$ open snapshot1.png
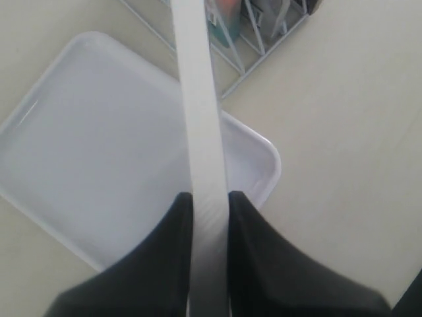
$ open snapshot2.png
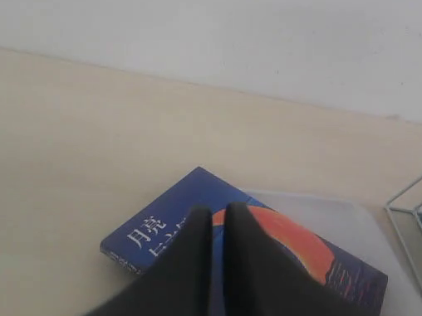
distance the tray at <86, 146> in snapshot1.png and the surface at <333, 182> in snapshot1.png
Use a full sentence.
Going straight from the tray at <86, 146> in snapshot1.png to the surface at <333, 182> in snapshot1.png covers 10.0 in.
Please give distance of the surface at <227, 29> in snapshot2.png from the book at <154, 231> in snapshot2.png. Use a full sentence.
The straight-line distance between the surface at <227, 29> in snapshot2.png and the book at <154, 231> in snapshot2.png is 16.0 in.
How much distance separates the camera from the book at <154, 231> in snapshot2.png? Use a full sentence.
The distance from the camera to the book at <154, 231> in snapshot2.png comes out to 13.6 in.
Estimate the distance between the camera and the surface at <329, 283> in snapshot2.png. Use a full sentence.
The range from the camera to the surface at <329, 283> in snapshot2.png is 13.7 in.
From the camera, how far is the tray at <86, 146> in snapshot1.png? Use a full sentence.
From where the picture was taken, the tray at <86, 146> in snapshot1.png is about 13.4 in away.
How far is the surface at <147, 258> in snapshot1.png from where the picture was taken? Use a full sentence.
The depth of the surface at <147, 258> in snapshot1.png is 2.8 in.
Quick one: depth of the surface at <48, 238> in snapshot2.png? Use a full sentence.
The image puts the surface at <48, 238> in snapshot2.png at a depth of 14.1 in.
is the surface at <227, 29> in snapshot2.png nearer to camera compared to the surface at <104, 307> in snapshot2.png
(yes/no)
No.
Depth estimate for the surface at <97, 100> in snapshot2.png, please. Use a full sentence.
The surface at <97, 100> in snapshot2.png is at a depth of 22.9 in.
